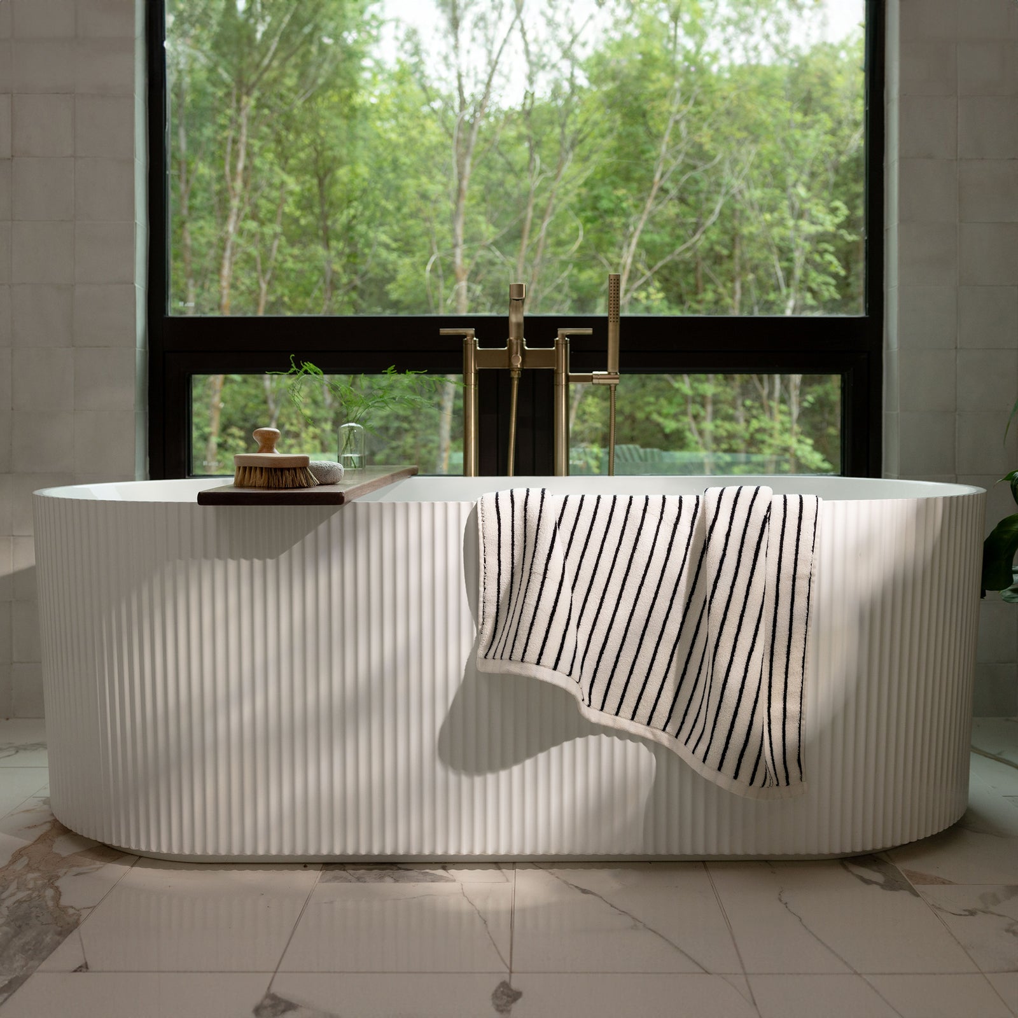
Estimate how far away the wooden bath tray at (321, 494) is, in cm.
158.3
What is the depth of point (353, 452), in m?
2.508
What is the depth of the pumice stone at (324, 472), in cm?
176.0
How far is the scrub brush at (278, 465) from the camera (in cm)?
164.6
